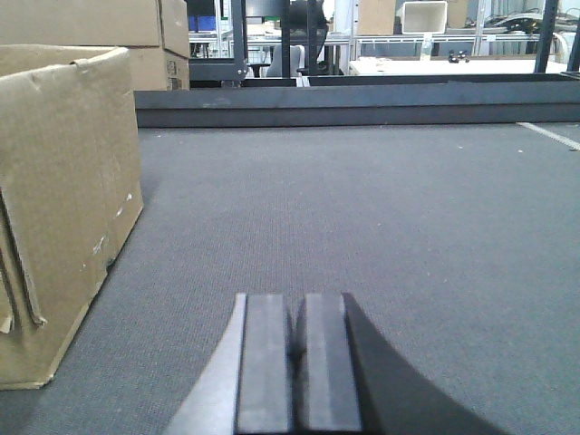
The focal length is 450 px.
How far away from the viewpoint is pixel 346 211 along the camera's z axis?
0.550 meters

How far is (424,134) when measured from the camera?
0.866 m

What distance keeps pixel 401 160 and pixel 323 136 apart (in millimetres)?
191

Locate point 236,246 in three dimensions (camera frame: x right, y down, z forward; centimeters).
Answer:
(-5.3, 5.1, 47.3)

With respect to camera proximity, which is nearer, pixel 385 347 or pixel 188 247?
pixel 385 347

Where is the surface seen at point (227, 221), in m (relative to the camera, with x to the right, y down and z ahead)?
(-0.072, 0.027, 0.529)

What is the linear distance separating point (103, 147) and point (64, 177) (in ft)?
0.295

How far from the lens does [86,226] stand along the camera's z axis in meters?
0.363

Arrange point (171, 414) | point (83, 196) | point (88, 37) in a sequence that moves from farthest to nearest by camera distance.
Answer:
point (88, 37) > point (83, 196) > point (171, 414)

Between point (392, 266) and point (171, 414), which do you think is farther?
point (392, 266)

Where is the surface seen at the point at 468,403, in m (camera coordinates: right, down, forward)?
(0.112, 0.128, 0.280)

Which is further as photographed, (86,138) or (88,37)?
(88,37)

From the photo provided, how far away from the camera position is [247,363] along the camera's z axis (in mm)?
87

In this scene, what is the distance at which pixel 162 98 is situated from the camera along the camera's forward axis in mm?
925

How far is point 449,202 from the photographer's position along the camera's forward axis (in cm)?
56.9

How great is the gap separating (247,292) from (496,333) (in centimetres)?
20.1

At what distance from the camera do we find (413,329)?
1.134 feet

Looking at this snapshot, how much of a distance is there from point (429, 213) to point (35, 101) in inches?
16.66

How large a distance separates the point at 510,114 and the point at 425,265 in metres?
0.656

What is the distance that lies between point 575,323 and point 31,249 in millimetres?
391

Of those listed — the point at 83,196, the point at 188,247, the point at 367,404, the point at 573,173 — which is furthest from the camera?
the point at 573,173

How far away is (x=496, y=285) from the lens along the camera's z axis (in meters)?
0.399

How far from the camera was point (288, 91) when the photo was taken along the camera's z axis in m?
0.928
